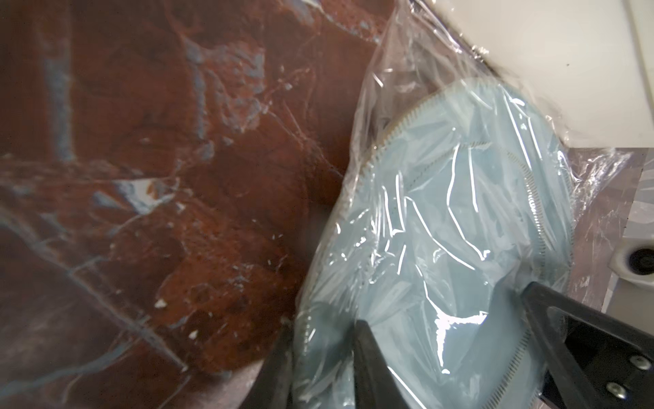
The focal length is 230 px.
Operator: Gripper-to-plastic wrap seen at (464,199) alignment offset, please.
[1] 7cm to the left and 4cm down
[2] 7cm to the right and 4cm down
[3] 7cm to the left and 4cm up
[4] 7cm to the right and 4cm up
Robot: 4
Operator: Forward distance along the approach axis, fingertips to the plastic wrap?
[1] 4cm
[2] 7cm
[3] 2cm
Robot: 1
